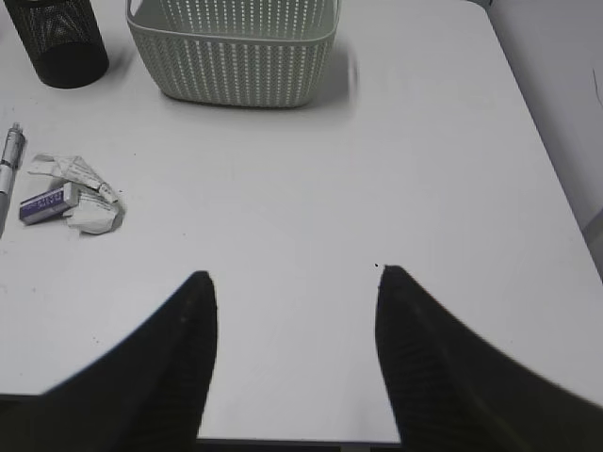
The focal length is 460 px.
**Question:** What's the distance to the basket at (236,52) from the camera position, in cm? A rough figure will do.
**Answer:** 43 centimetres

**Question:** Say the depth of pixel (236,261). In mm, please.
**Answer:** 377 millimetres

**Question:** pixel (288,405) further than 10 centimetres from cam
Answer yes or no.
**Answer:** yes

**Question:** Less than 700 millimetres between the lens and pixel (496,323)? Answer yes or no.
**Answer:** yes

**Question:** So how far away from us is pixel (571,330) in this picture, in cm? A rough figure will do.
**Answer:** 35 centimetres

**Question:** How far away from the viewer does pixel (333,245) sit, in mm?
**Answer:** 391 millimetres

